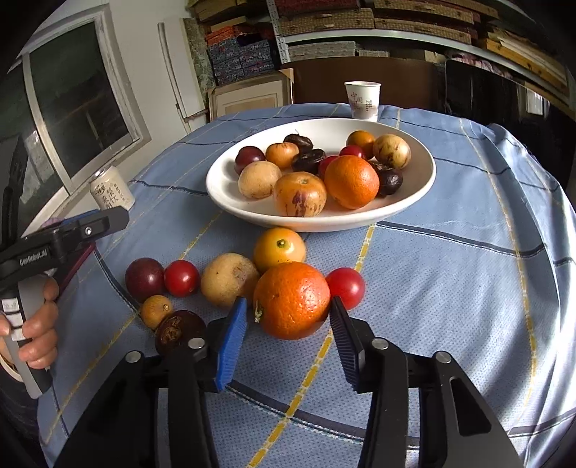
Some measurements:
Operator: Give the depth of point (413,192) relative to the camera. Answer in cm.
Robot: 16.0
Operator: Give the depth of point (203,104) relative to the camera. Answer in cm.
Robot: 131.6
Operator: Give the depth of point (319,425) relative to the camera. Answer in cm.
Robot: 9.2
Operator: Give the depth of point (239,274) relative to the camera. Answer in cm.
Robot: 14.0
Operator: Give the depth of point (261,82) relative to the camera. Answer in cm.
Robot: 109.4
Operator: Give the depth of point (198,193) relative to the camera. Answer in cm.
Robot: 28.6
